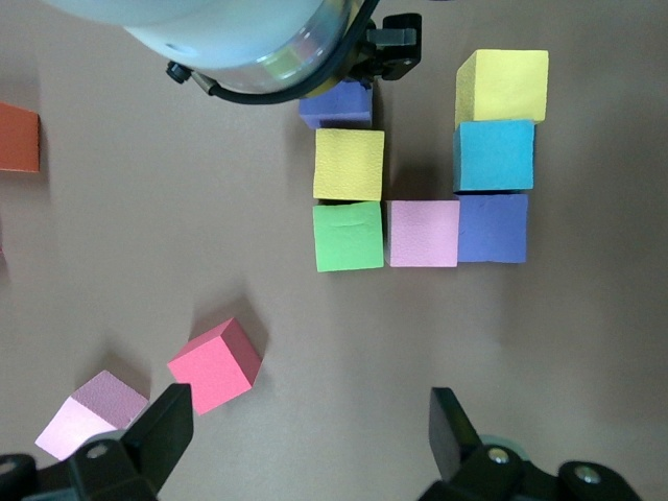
additional distance point (406,476) beyond point (582,33) (centimetres): 6.8
the blocks @ (350,163) depth (from camera) (centimetres): 35.0
which farther point (213,29) vs point (304,436): point (304,436)
